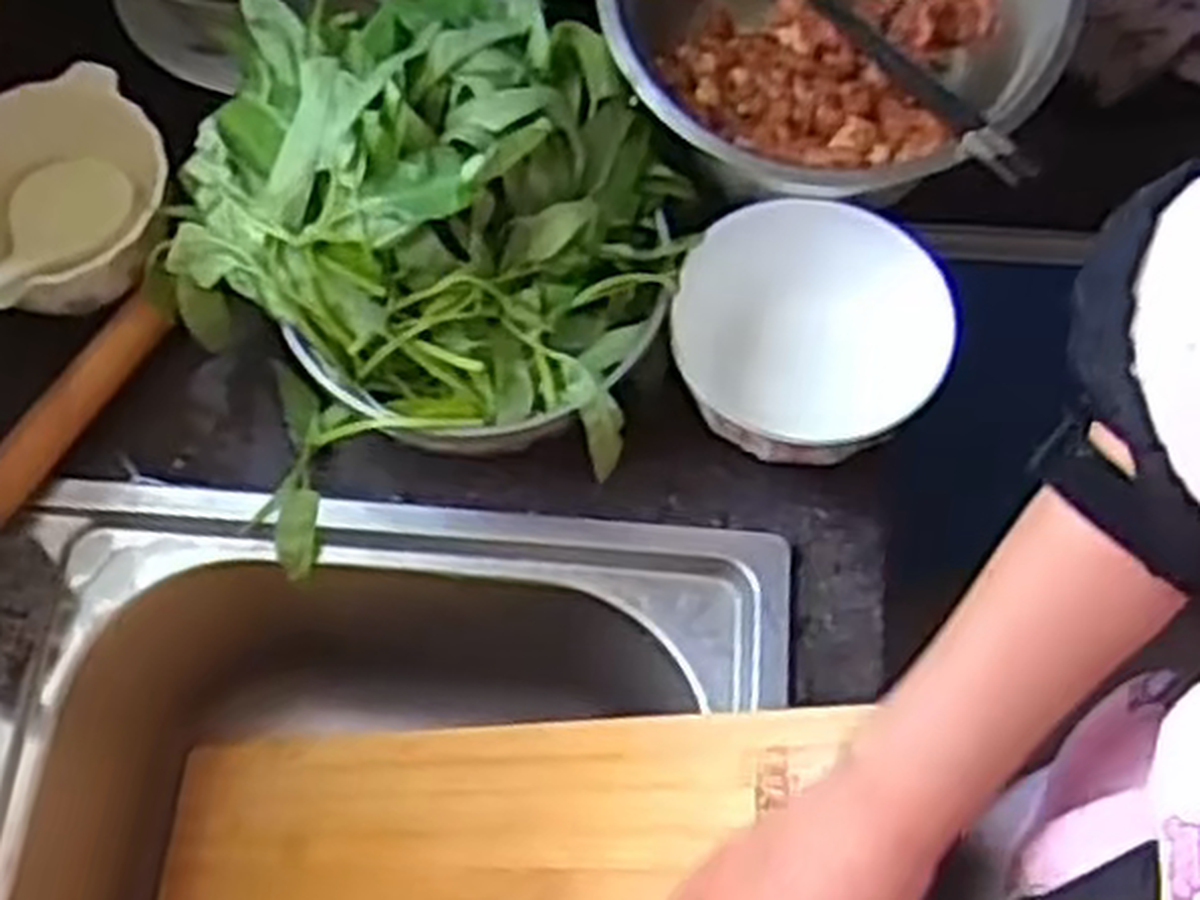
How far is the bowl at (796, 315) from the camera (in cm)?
71.1
